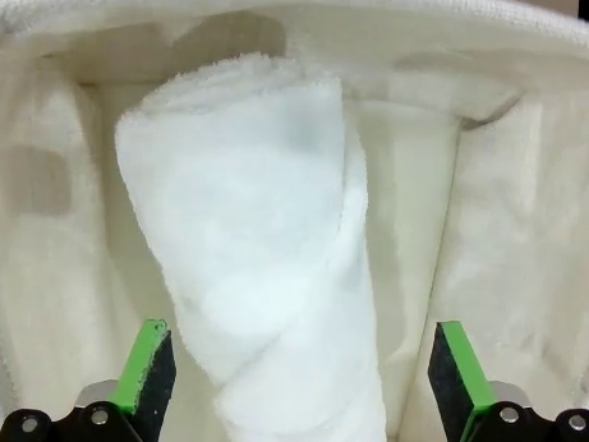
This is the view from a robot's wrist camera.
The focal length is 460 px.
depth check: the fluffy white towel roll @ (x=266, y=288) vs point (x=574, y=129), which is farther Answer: point (x=574, y=129)
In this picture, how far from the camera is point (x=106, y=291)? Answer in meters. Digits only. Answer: 0.197
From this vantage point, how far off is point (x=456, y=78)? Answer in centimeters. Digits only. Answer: 18.7
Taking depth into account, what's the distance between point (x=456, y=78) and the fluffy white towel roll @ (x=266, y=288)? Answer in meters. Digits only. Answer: 0.123
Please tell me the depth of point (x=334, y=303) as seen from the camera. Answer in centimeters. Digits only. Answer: 15.3
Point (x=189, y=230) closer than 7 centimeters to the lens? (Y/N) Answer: N
